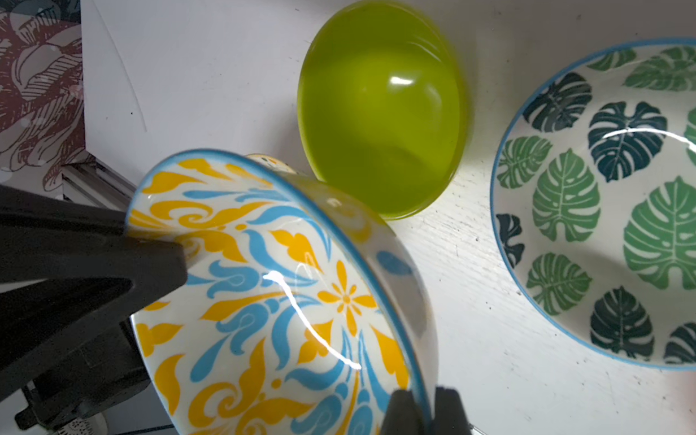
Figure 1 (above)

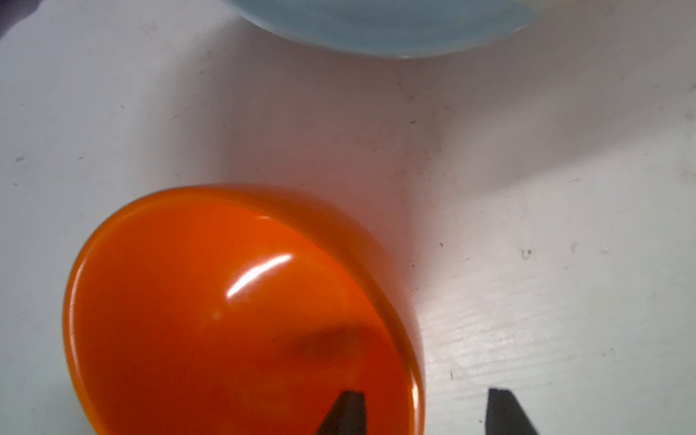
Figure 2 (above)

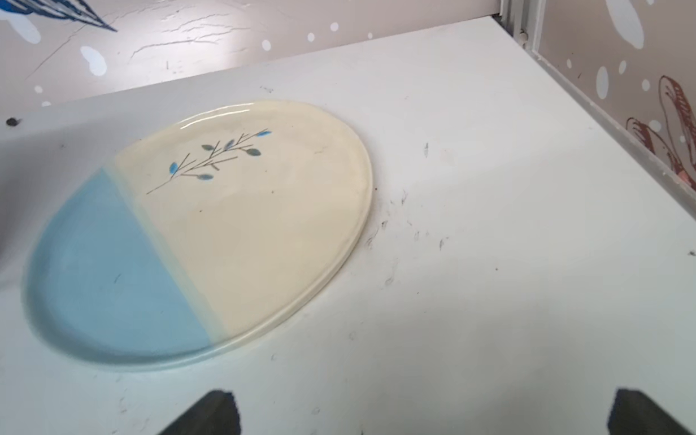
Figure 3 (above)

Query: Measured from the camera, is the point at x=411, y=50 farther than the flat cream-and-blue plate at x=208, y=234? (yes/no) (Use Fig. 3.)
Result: yes
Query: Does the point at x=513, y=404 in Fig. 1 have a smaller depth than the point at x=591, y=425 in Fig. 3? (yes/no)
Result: no
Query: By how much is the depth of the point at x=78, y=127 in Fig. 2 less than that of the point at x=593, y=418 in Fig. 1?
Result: 1.2 inches
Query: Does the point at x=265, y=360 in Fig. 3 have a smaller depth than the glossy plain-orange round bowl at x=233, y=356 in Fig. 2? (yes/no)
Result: no
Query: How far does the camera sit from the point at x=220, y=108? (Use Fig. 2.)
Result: 6.3 inches
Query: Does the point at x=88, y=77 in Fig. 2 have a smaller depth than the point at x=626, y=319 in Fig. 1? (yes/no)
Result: no
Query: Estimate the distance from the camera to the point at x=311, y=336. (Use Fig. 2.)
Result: 6.4 inches
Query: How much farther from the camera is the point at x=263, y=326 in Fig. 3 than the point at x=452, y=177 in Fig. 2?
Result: 3.1 inches
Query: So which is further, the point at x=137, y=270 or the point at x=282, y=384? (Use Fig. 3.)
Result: the point at x=137, y=270
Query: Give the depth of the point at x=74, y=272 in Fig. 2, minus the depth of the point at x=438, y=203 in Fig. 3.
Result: -4.9 inches
